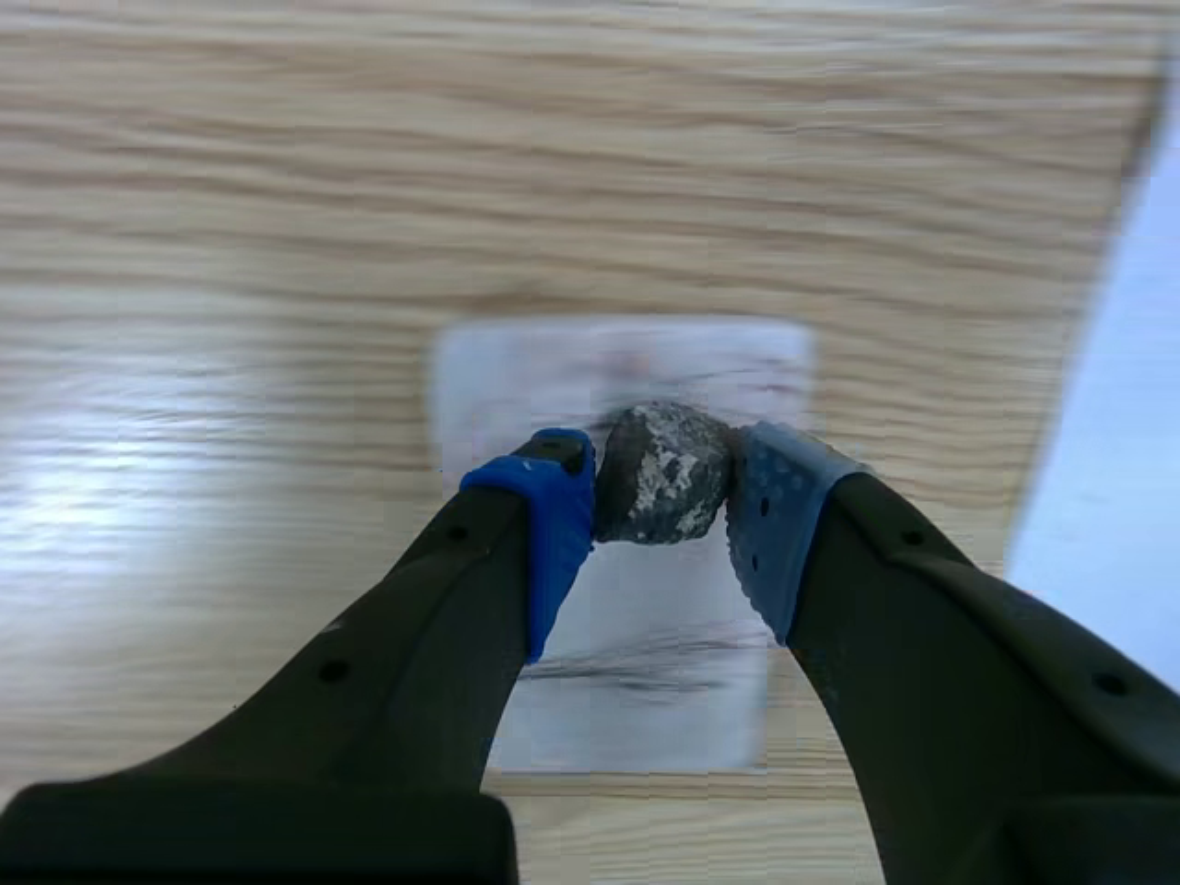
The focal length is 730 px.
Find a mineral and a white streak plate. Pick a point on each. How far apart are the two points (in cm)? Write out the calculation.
Mineral: pixel (662, 472), depth ~ 12.3 cm
White streak plate: pixel (738, 369), depth ~ 11.6 cm
Difference across the image ~ 2.0 cm
Depth difference = 12.3 - 11.6 = 0.7 cm
Distance = sqrt(difference across the image**2 + depth difference**2) = sqrt(2.0**2 + 0.7**2) = 2.1 cm
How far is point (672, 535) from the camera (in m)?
0.129
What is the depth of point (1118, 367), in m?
0.129
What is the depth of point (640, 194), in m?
0.116
